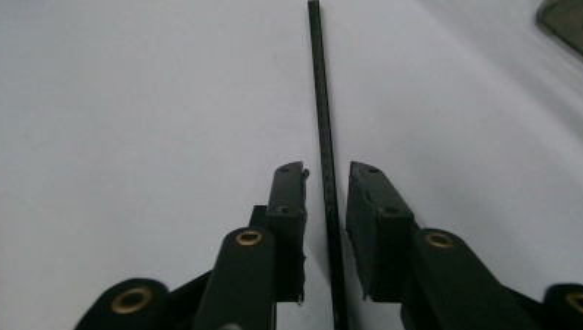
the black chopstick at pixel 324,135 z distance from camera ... 0.13 metres
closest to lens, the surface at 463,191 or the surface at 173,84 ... the surface at 463,191
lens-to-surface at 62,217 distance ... 0.14 metres
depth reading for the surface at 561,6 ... 0.13 metres
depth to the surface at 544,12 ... 0.14 metres
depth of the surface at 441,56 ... 0.14 metres
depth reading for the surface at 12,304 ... 0.13 metres
